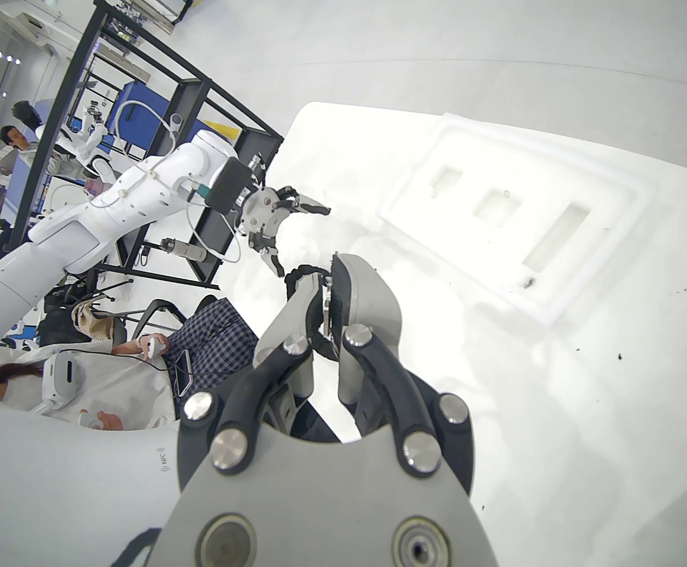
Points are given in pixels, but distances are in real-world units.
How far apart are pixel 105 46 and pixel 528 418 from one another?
562.6 cm

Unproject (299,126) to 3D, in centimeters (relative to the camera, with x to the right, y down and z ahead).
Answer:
(-10.3, -41.0, 70.2)

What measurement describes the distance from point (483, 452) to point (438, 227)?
0.327 metres

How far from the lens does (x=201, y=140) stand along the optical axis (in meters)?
0.421

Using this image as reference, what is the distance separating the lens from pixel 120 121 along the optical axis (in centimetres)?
159.6

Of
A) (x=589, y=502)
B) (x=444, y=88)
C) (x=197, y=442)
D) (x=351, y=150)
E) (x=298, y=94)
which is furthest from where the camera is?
(x=298, y=94)

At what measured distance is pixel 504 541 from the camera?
29.6cm

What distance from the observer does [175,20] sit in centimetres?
390.2

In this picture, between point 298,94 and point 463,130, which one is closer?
point 463,130

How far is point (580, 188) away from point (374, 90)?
4.594 ft

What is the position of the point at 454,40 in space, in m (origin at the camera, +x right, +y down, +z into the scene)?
(0.568, -1.130, 1.153)

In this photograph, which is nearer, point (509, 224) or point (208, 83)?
point (509, 224)

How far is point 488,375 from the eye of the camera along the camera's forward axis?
0.353 meters

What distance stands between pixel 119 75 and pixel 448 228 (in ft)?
17.366

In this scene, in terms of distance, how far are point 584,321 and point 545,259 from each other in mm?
91

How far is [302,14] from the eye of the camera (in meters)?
2.006

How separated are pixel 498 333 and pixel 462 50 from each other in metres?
1.407

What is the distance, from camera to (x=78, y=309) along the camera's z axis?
172.6 cm

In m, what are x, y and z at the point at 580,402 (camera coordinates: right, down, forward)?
(0.298, 0.156, 0.289)

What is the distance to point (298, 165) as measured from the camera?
67.7cm

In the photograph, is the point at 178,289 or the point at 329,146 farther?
the point at 178,289

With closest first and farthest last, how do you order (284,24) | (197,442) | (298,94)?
(197,442), (298,94), (284,24)

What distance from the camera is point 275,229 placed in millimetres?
416
